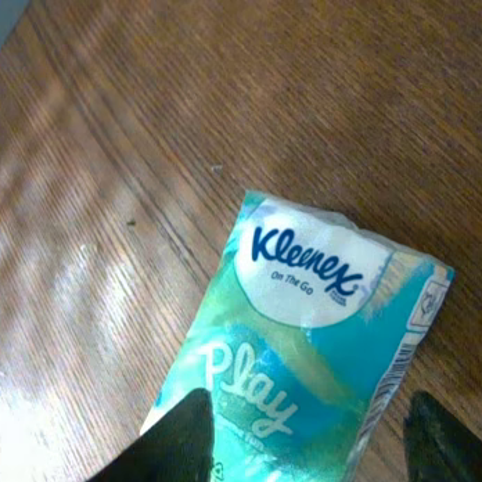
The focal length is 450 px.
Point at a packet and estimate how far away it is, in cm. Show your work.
Position in the image: (322, 302)
Edges: (195, 319), (386, 405)
Apparent size = sqrt((386 - 195)^2 + (405 - 319)^2) = 209 px
True size ≈ 5.2 cm
Depth = focal length * true size / apparent size = 450 * 5.2 / 209 = 11.2 cm
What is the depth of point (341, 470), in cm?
10.2
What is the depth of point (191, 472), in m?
0.079
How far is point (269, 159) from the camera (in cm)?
14.6
